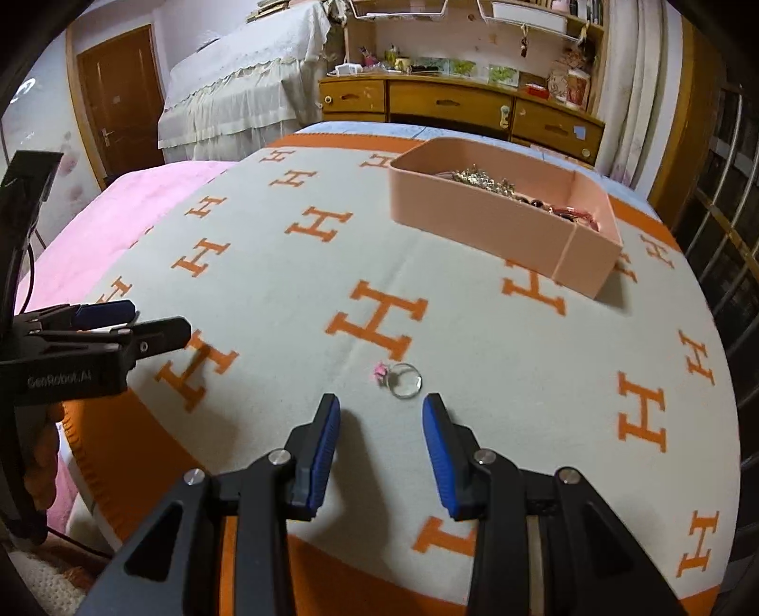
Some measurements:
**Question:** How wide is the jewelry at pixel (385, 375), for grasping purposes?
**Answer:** 2.2 cm

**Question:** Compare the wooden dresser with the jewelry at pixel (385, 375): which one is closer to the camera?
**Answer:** the jewelry

